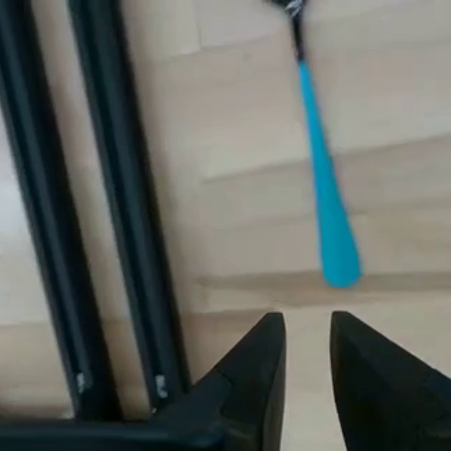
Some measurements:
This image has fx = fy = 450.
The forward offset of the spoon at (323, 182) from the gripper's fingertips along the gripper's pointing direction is 5.1 inches.
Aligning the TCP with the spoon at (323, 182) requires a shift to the right.
